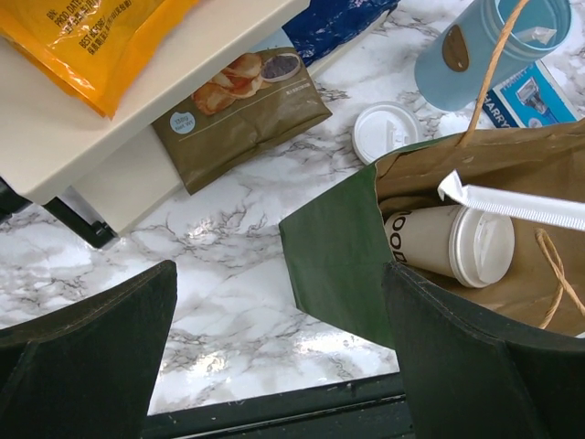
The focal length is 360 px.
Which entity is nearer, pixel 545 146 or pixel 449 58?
pixel 545 146

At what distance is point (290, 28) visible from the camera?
433mm

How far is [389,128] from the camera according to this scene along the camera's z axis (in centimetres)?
48.4

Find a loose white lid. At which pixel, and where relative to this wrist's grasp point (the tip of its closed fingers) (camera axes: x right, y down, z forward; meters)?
(386, 131), offset (0.130, -0.144, 0.334)

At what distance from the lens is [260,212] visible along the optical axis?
45.1 centimetres

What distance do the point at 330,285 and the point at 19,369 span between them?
24.8 centimetres

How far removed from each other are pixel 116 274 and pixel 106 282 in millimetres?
13

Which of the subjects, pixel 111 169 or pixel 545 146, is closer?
pixel 545 146

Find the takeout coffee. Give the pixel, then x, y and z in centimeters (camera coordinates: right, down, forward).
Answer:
(452, 241), at (14.8, 1.7, 33.6)

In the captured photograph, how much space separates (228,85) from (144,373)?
0.357m

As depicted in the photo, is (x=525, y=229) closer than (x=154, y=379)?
No

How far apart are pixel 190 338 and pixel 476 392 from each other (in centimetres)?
38.9

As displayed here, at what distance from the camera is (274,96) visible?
40.7 cm

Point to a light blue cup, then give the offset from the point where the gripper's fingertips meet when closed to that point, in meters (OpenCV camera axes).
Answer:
(476, 46), offset (0.220, -0.227, 0.267)

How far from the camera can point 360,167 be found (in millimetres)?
490

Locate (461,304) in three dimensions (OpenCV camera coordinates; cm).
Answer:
(4.5, 2.2, 9.6)

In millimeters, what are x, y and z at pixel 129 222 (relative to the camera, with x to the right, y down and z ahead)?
(-180, -1, 388)

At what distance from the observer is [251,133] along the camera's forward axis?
40.5cm

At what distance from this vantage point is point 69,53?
161 millimetres

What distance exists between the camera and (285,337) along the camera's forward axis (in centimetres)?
44.0
